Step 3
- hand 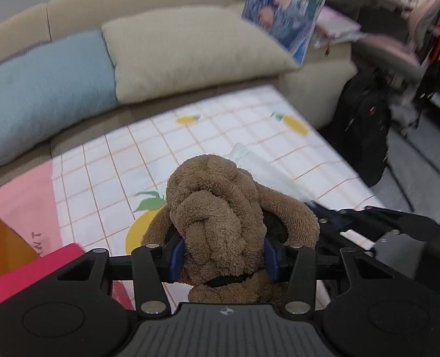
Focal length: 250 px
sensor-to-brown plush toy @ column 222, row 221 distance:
122 mm
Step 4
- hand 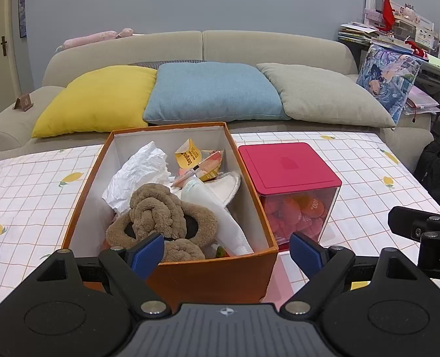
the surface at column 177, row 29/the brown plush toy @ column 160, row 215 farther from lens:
the surface at column 177, row 29
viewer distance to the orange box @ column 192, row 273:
207 mm
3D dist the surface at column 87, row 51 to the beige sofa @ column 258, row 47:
987 mm
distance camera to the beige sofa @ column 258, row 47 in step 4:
1224 mm
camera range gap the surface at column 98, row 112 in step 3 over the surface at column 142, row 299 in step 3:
385 mm
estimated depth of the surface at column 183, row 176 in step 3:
141 mm
